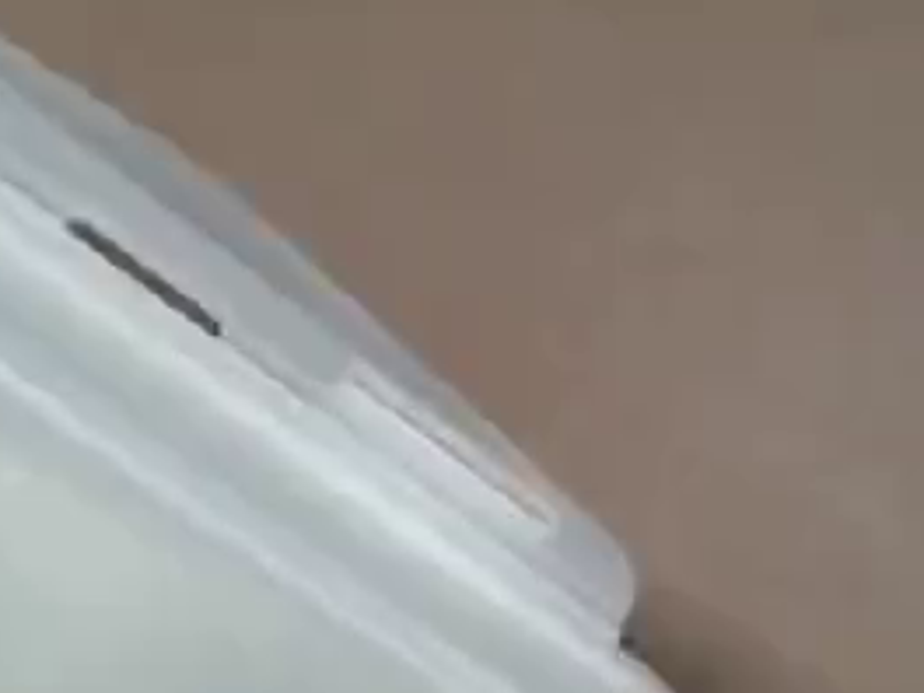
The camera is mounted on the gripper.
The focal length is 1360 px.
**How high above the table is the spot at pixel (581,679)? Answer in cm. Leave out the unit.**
12.8

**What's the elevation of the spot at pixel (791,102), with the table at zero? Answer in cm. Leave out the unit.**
0.0

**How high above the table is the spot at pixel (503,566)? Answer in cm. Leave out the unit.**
11.7

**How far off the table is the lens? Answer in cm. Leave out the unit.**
29.0

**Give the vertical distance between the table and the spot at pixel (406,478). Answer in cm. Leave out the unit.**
11.1

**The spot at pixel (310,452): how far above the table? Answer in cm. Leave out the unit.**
11.6

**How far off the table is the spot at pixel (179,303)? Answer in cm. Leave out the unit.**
11.0

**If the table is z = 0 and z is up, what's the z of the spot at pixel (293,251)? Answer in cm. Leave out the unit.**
0.0

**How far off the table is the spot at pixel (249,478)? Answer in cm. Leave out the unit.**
12.4

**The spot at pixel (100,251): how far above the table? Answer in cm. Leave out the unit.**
11.1

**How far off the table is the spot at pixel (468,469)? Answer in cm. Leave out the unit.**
10.6

